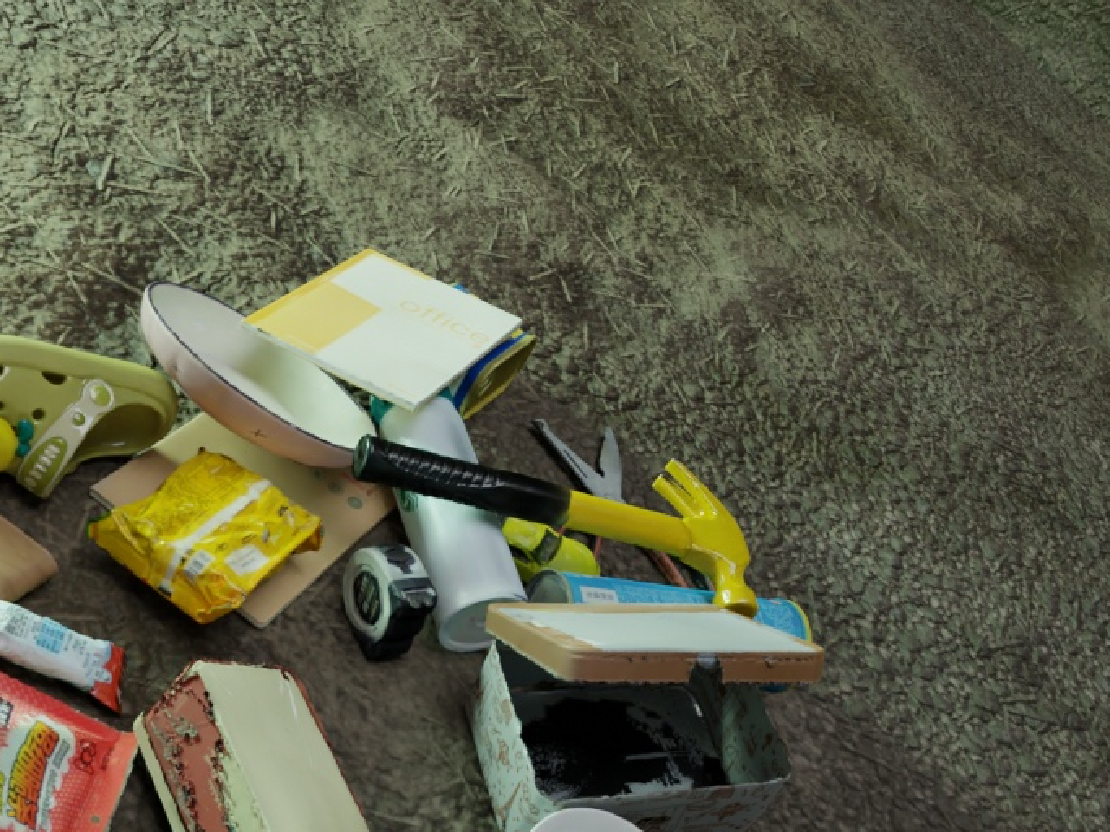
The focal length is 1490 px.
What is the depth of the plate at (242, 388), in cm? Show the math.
Edges: (141, 307), (352, 452)
Physical size parallel to the image plane ≈ 17.8 cm
Size in the image = √((352 − 141)² + (452 − 307)²) = 256 px
Distance from the camera = focal length × physical size ÷ size in the image = 1490 × 17.8 ÷ 256 = 103.6 cm
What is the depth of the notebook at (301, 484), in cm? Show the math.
Edges: (91, 486), (393, 507)
Physical size parallel to the image plane ≈ 21.1 cm
Size in the image = √((393 − 91)² + (507 − 486)²) = 303 px
Distance from the camera = focal length × physical size ÷ size in the image = 1490 × 21.1 ÷ 303 = 103.8 cm
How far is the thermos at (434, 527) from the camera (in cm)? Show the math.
Edges: (419, 408), (489, 646)
Physical size parallel to the image plane ≈ 17.6 cm
Size in the image = √((489 − 419)² + (646 − 408)²) = 248 px
Distance from the camera = focal length × physical size ÷ size in the image = 1490 × 17.6 ÷ 248 = 105.7 cm
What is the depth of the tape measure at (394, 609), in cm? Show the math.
Edges: (388, 546), (388, 660)
Physical size parallel to the image plane ≈ 7.5 cm
Size in the image = 660 − 546 = 114 px
Distance from the camera = focal length × physical size ÷ size in the image = 1490 × 7.5 ÷ 114 = 98.0 cm
